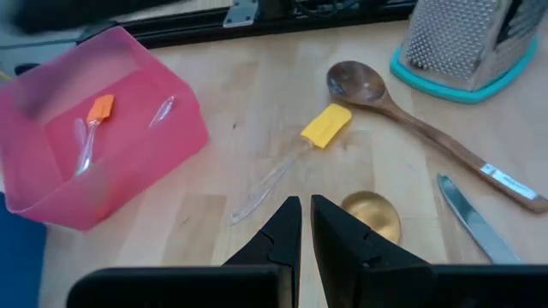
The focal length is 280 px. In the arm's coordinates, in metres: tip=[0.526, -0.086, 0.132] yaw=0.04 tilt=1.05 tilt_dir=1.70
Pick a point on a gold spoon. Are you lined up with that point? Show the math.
Gold spoon: pixel (373, 216)
Going straight down, the gripper lands at: (316, 290)
Gap right in the picture ≈ 0.047 m
Gap up in the picture ≈ 0.041 m
Picture right, in the arm's axes = (cos(yaw), sin(yaw)) = (cos(0.04), sin(0.04)) = (0.999, 0.040)
Picture up, in the arm's axes = (-sin(yaw), cos(yaw)) = (-0.040, 0.999)
Move = gap right * picture right + gap up * picture up = 0.047 * (0.999, 0.040) + 0.041 * (-0.040, 0.999) = (0.045, 0.043) m
Target = tip + move = (0.526, -0.086) + (0.045, 0.043) = (0.571, -0.043) m
Length of the move = sqrt(0.045^2 + 0.043^2) = 0.062 m
Lined up (within 0.02 m)? 0.062 >= 0.02, so no
